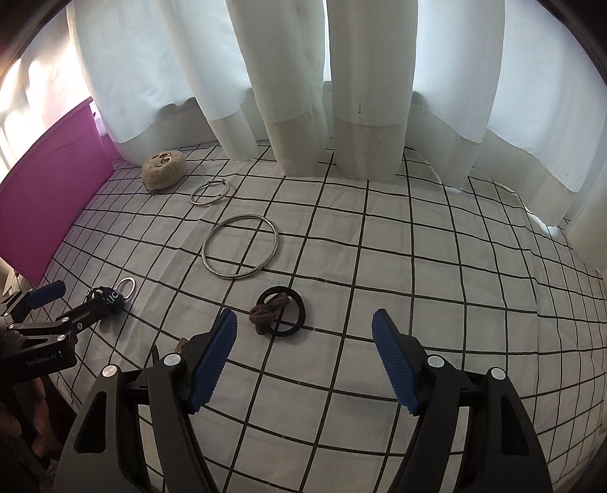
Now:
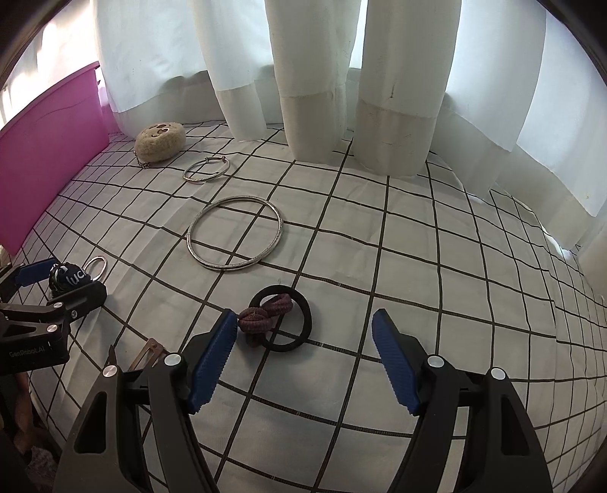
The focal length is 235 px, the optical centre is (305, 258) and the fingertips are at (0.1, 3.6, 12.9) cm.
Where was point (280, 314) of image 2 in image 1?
[281, 308]
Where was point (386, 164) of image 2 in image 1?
[364, 171]
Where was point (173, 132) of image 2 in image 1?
[175, 161]
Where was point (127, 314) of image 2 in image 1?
[159, 321]
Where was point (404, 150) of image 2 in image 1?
[378, 156]
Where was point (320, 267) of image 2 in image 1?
[309, 268]
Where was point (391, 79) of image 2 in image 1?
[357, 96]
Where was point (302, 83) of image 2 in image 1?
[281, 109]
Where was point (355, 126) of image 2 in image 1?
[334, 136]
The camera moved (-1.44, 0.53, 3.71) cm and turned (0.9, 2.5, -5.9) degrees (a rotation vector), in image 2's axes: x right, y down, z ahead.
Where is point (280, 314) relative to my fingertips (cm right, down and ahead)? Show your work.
Match in image 1: (281, 308)
Lens distortion: small
Corrected for the turn = (281, 308) rotated by (-0.9, -2.5, 5.9) degrees = (265, 309)
Shift in x = 265 − 280 = -15 px
Pixels from centre = 265 − 305 = -40 px
Depth = (focal length × move right − pixels from centre × move ahead) ÷ shift = (235 × (-1.44) − (-40) × 3.71) ÷ (-15) = (-338.4 − (-148.4)) ÷ (-15) = -190 ÷ (-15) = 12.7 cm
Right of the camera = (x − centre x) × depth ÷ focal length = (280 − 305) × 12.7 ÷ 235 = -1.4 cm
Down from the camera = (y − centre y) × depth ÷ focal length = (314 − 258) × 12.7 ÷ 235 = 3.0 cm
Offset = (right, down, depth) − fingertips = (-1.4, 3.0, 12.7) − (0.1, 3.6, 12.9) = (-1.5, -0.6, -0.2) cm
Between the fingers? yes
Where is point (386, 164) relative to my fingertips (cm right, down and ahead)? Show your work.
Match in image 1: (364, 171)
Lens distortion: too large to triangulate
Depth by eye ≈ 20.0 cm
Right of the camera ≈ 7.7 cm
Down from the camera ≈ -8.8 cm
Offset = (right, down, depth) − fingertips = (7.7, -8.8, 20.0) − (0.1, 3.6, 12.9) = (7.6, -12.4, 7.1) cm
Between the fingers? no
